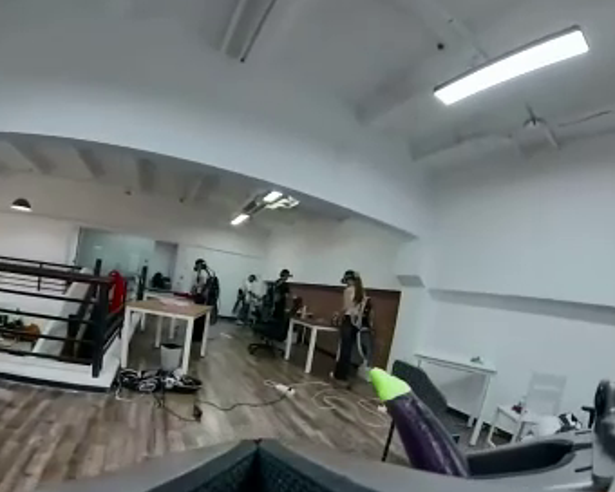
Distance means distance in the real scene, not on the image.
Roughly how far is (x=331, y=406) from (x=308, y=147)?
285.8 centimetres

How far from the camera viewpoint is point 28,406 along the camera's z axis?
1.108m

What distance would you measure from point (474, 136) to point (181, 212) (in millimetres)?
5159

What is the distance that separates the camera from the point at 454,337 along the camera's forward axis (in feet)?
10.650

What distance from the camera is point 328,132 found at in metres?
3.265

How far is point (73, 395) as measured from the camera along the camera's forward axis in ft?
4.881

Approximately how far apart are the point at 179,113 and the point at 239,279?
4.060 metres

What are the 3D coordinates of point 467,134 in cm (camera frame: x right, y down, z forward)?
(200.3, -143.8, 329.7)

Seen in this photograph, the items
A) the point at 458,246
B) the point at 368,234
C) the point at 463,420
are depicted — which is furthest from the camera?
the point at 368,234

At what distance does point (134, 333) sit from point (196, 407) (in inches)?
118.58

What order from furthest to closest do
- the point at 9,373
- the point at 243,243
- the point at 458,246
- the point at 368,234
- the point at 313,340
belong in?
the point at 243,243
the point at 368,234
the point at 313,340
the point at 458,246
the point at 9,373

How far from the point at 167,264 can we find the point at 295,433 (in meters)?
4.659

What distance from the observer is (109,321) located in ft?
7.513

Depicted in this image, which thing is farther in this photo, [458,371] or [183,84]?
[458,371]

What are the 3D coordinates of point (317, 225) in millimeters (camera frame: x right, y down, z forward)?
(239, -500, 6669)

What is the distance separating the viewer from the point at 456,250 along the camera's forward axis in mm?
3503

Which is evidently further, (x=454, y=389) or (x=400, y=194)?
(x=400, y=194)

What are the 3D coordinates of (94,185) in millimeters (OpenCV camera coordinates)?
(-4222, -1455, 4647)

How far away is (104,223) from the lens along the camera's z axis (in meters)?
4.650

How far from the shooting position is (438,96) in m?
2.240

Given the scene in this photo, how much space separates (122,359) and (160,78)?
116.40 inches

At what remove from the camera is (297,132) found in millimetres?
3040
